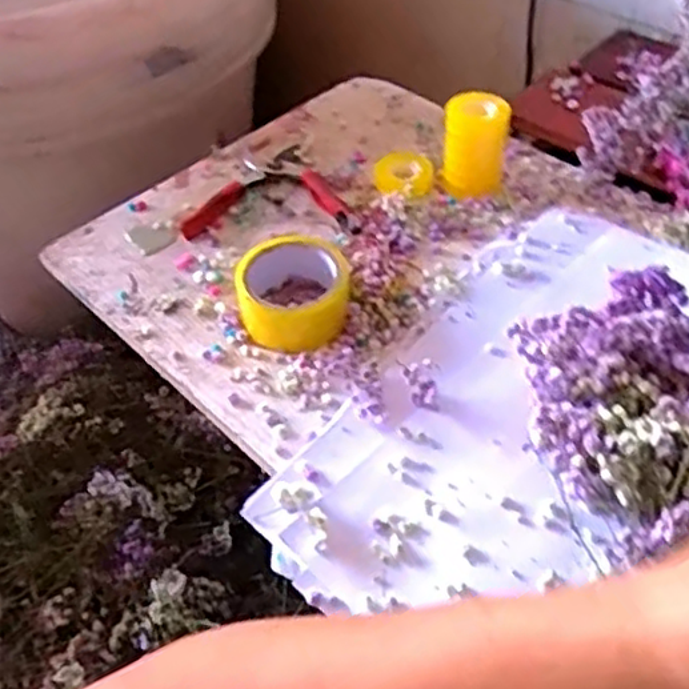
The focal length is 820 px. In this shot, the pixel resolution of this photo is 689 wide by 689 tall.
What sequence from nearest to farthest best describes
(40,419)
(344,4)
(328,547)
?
(328,547) → (40,419) → (344,4)

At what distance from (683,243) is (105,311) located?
549 mm

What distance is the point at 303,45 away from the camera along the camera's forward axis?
1.518m

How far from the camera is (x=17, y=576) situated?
92.9 cm

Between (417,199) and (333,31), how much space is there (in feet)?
2.679

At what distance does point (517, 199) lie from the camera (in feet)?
2.760

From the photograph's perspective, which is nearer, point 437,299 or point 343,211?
point 437,299

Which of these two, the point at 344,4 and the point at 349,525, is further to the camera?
the point at 344,4

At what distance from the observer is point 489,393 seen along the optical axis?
2.168ft

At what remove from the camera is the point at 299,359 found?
27.39 inches

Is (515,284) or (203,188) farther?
(203,188)

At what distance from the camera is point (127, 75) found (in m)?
1.025

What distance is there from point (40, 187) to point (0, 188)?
0.179 feet

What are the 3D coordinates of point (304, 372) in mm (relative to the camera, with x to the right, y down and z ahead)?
(-34, 23, 687)

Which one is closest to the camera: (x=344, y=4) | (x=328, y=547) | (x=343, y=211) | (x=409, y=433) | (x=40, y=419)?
(x=328, y=547)

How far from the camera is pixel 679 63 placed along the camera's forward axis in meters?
0.868

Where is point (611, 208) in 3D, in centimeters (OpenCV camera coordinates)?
(26.8, -13.7, 83.5)

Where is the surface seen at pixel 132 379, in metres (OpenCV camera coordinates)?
(-0.270, 0.044, 1.033)

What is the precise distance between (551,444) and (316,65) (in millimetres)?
1142

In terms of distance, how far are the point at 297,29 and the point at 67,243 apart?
87.0 cm

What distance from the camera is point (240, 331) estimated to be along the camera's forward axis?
2.375ft

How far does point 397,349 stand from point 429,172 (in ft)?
0.834

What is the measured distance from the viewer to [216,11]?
1057 mm
